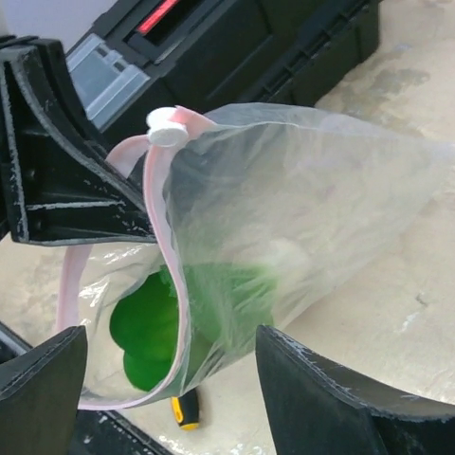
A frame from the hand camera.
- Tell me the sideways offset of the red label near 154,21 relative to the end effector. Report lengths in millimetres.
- Left 14 mm
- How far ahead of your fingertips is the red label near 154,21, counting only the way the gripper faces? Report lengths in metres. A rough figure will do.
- 0.39 m
